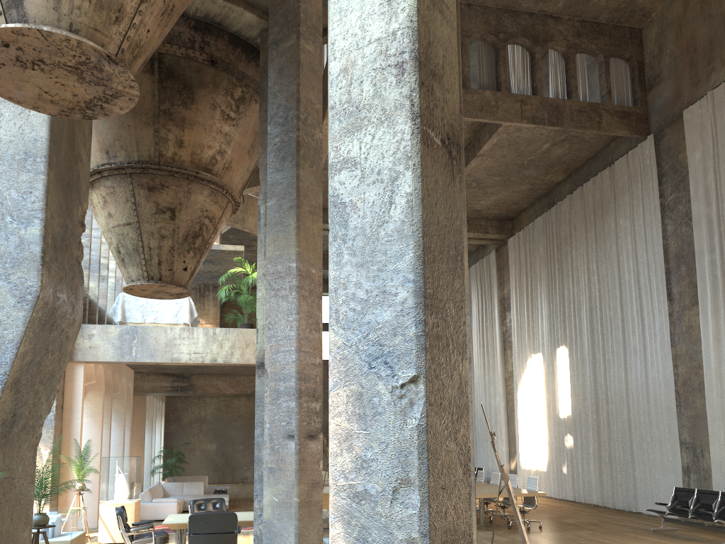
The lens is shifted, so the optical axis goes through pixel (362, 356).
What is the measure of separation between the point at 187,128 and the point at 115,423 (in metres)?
11.2

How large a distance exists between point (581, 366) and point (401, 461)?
16.3 m

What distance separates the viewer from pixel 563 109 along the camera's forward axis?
14.2 metres

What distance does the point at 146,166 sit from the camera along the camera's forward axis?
7023 millimetres

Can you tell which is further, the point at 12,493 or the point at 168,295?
the point at 168,295

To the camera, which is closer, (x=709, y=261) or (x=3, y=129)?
(x=3, y=129)

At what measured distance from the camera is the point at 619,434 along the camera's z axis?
15.3 meters

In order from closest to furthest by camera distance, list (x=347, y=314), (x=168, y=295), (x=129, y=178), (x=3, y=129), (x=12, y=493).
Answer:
(x=347, y=314)
(x=3, y=129)
(x=12, y=493)
(x=129, y=178)
(x=168, y=295)

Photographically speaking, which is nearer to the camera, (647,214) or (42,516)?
(42,516)

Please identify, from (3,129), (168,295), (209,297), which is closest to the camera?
(3,129)

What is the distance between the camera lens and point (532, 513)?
49.3 ft

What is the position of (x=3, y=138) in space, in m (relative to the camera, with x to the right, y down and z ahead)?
(-2.77, -1.68, 4.79)

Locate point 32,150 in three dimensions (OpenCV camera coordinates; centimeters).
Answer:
(-256, -159, 483)

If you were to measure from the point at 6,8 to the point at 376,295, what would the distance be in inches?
97.2

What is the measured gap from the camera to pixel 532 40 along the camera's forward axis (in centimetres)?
1428

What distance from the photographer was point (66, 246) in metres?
5.37

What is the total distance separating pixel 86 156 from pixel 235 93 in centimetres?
207

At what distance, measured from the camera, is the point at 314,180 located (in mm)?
4832

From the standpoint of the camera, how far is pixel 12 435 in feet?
16.5

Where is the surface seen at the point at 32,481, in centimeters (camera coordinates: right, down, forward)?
(-300, 114, 566)

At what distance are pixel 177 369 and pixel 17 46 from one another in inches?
599

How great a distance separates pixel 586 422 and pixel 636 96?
817cm

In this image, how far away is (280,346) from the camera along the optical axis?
4573 millimetres
